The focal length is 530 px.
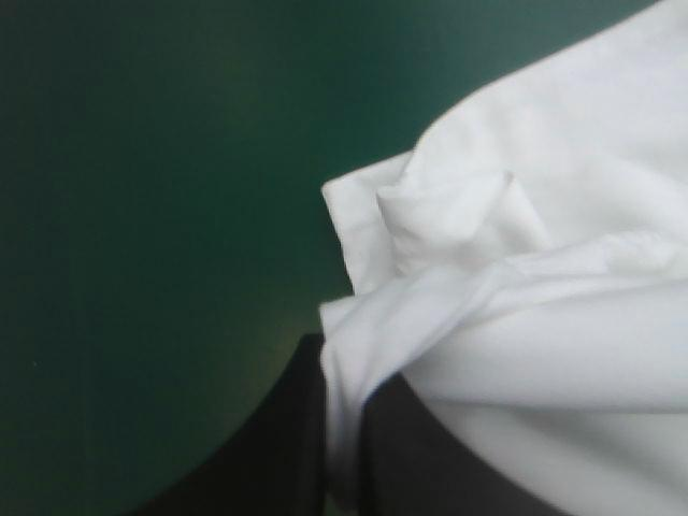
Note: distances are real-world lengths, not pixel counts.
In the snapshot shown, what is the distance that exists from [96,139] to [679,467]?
279 mm

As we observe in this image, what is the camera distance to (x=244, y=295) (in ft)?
0.780

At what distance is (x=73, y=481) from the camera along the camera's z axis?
26.1cm

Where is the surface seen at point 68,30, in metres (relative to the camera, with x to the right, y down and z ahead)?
(-0.141, -0.104, 0.278)

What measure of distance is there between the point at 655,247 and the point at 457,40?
4.20 inches

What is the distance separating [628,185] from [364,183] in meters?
0.096

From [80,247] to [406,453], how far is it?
24.1 centimetres

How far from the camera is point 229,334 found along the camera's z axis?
23.9 cm

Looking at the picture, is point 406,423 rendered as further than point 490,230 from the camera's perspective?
No

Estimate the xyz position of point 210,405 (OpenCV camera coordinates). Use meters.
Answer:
(-0.058, 0.078, 0.239)

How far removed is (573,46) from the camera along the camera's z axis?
0.200 m

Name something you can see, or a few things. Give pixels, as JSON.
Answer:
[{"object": "cloth", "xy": [516, 291]}]

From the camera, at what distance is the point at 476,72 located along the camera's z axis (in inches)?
8.33

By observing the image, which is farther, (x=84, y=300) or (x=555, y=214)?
(x=84, y=300)

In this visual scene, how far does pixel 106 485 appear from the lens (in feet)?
0.834

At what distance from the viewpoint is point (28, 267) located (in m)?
0.277

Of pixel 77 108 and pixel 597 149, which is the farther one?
pixel 77 108

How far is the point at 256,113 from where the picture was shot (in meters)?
0.241
